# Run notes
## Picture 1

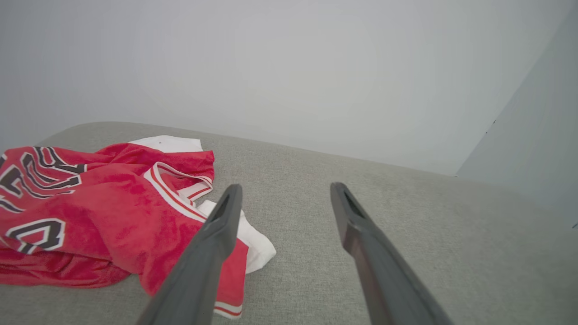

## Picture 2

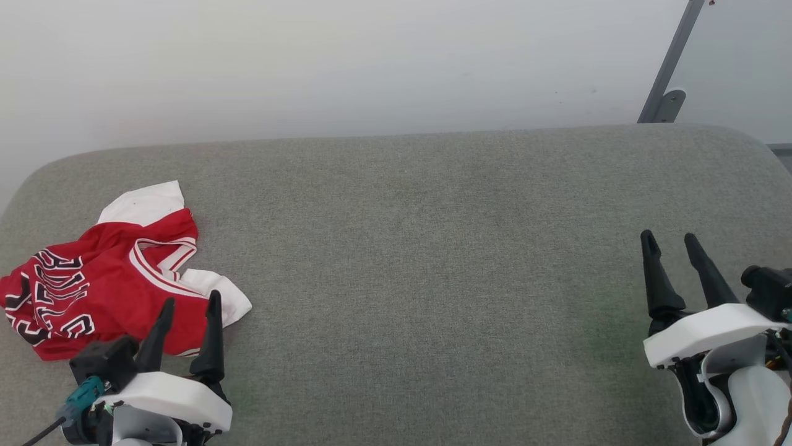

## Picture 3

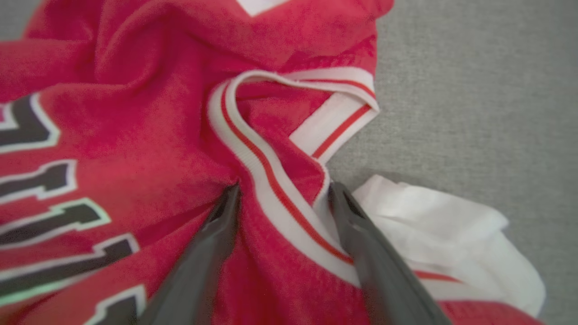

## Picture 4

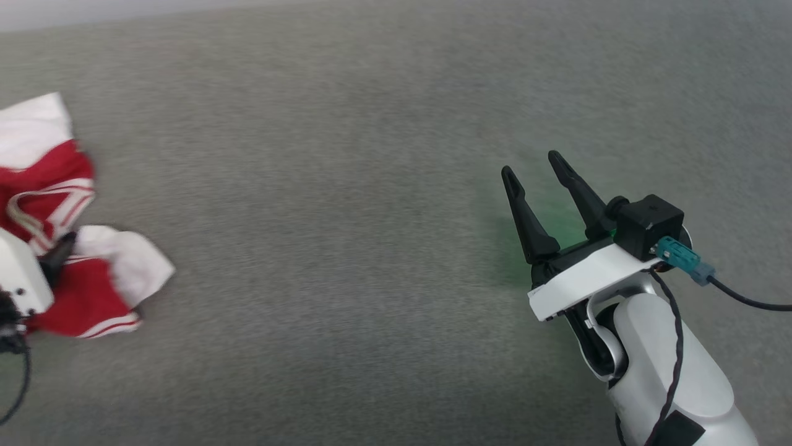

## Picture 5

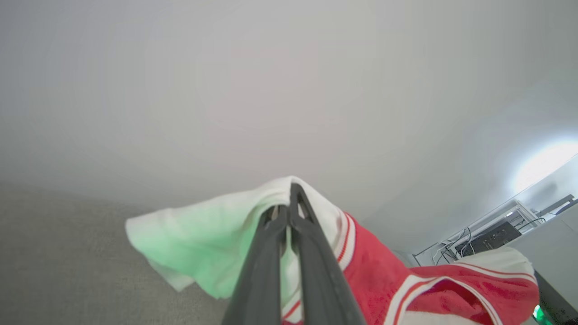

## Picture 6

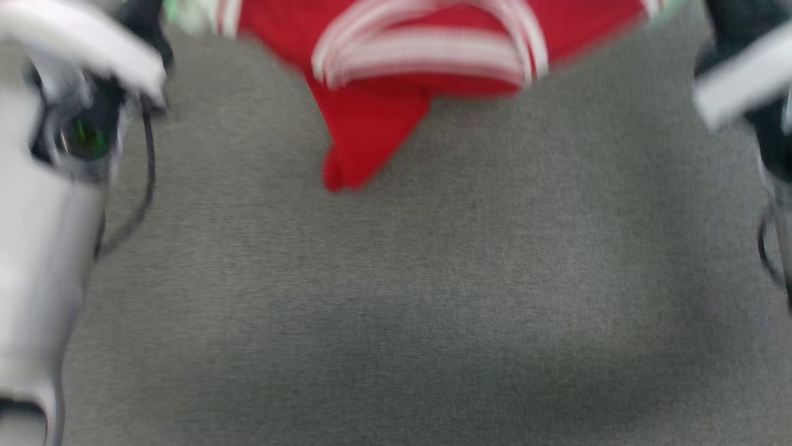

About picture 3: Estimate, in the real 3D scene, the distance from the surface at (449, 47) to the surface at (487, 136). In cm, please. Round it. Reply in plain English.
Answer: The distance is about 6 cm.
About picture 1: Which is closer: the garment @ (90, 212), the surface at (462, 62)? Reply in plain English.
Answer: It's the garment @ (90, 212).
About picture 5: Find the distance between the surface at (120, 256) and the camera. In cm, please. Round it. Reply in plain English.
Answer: 23 cm.
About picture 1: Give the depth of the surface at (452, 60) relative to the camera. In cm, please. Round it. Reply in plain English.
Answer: It's about 51 cm away.
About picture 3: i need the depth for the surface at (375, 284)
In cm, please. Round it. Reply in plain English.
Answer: Roughly 6 cm.
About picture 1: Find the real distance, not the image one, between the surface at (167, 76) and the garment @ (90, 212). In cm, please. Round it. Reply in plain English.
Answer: It's about 38 cm.
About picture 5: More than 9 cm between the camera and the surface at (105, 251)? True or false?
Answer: True.
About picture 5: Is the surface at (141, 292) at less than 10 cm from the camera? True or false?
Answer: False.
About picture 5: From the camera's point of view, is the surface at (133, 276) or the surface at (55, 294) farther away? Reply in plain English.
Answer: The surface at (133, 276) is more distant.
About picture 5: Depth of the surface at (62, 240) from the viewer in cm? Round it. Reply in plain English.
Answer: 21 cm or so.
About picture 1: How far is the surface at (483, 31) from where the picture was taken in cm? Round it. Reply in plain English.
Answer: About 48 cm.
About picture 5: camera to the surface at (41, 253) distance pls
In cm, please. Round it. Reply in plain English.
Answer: 20 cm.
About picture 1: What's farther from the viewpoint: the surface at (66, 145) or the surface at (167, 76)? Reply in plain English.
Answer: The surface at (167, 76), by depth.
